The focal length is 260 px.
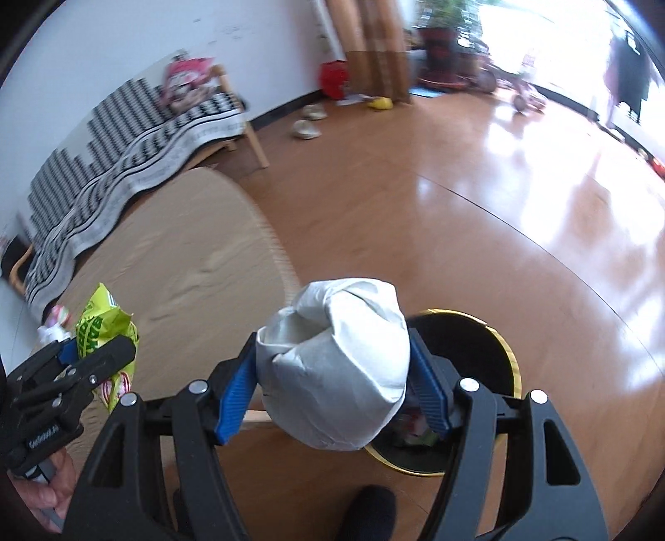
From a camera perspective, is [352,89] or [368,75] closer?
[368,75]

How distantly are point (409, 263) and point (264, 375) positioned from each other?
688mm

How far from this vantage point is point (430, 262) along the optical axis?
2.344ft

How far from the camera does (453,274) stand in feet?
2.207

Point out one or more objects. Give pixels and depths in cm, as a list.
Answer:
- gold-rimmed black bin (481, 354): 35.2 cm
- wooden floor (416, 209): 85.4 cm

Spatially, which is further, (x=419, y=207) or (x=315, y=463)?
(x=419, y=207)

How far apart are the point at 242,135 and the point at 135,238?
92.2 centimetres

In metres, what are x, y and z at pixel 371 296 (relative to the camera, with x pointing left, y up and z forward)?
(-0.014, -0.009, 0.092)

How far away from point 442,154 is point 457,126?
39.2cm

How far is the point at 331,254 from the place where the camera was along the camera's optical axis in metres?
0.821

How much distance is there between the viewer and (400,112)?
1393mm

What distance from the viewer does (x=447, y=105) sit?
1387mm

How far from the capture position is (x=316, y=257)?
0.825 metres

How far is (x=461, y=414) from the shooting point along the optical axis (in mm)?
61

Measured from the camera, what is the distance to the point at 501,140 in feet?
3.380

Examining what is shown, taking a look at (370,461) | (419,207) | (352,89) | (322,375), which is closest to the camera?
(322,375)

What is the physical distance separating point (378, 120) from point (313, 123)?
0.465 meters

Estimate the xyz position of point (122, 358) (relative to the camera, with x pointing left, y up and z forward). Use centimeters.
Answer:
(12.4, -5.0, 10.5)
